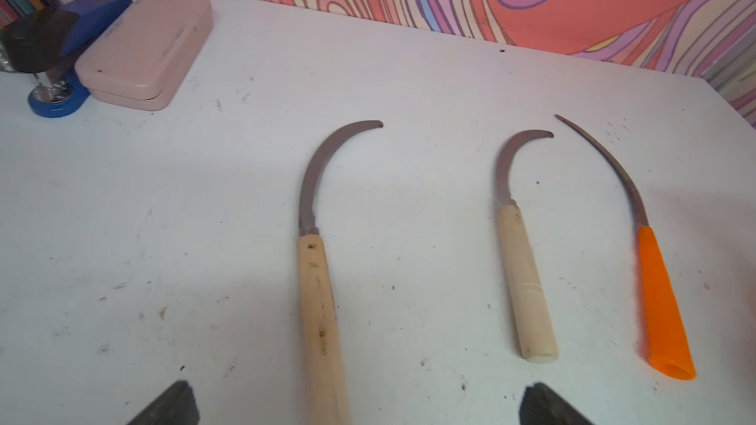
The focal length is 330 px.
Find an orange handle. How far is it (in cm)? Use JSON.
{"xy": [670, 355], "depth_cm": 25.9}
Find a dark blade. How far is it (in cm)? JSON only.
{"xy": [337, 139], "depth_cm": 33.8}
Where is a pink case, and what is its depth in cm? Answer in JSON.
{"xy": [132, 68], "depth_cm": 29.2}
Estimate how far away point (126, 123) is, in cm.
29.7
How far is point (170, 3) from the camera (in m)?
0.355
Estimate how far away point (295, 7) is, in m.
0.457
